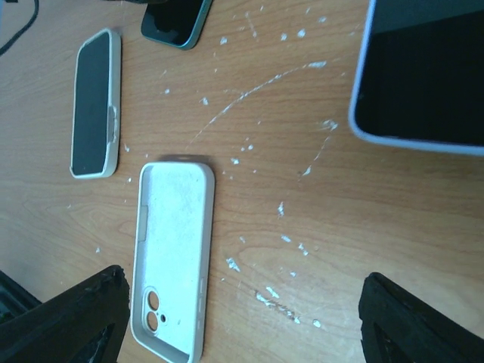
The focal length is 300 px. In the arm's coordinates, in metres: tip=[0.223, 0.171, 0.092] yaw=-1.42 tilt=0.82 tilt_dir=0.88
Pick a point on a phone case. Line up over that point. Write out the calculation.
Phone case: pixel (175, 202)
Spot straight below the gripper: (336, 250)
Offset right in the picture ≈ -0.125 m
Offset up in the picture ≈ 0.029 m
Picture right, in the arm's axes = (cos(yaw), sin(yaw)) = (cos(-1.42), sin(-1.42)) = (0.150, -0.989)
Picture up, in the arm's axes = (-sin(yaw), cos(yaw)) = (0.989, 0.150)
Move = offset right * picture right + offset up * picture up = -0.125 * (0.150, -0.989) + 0.029 * (0.989, 0.150) = (0.010, 0.128) m
New position = tip + move = (0.223, 0.171) + (0.010, 0.128) = (0.233, 0.299) m
Distance to move = sqrt(0.010^2 + 0.128^2) = 0.128 m
Already lined up (within 0.02 m)? 0.128 >= 0.02, so no
